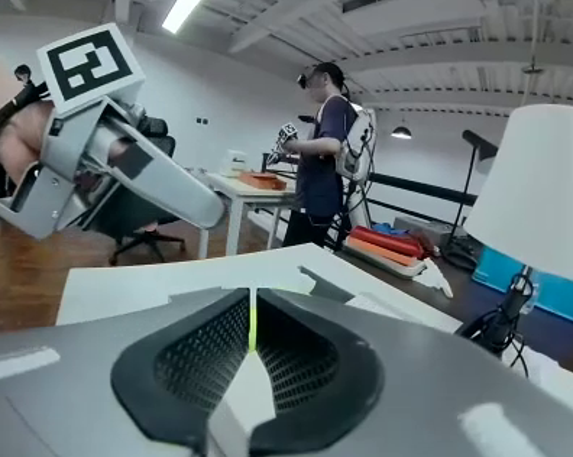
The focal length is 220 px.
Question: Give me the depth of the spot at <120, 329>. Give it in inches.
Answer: Approximately 2.4 in.

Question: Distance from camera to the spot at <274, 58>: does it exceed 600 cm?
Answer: no

